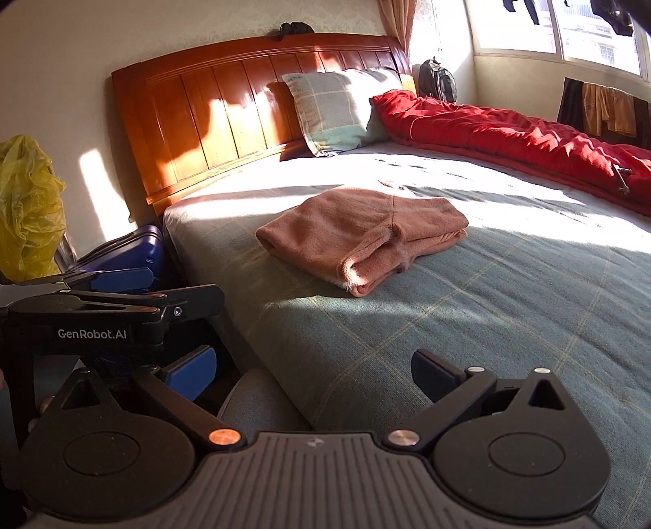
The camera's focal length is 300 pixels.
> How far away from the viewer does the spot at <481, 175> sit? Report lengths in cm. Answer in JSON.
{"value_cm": 69.8}
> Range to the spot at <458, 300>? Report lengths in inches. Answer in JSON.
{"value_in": 13.1}
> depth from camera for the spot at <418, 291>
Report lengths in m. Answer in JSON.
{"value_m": 0.355}
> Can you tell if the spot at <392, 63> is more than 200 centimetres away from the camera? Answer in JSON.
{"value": false}
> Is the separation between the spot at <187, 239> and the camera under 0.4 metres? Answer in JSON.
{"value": false}
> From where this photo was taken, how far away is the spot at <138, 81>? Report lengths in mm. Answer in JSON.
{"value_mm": 745}
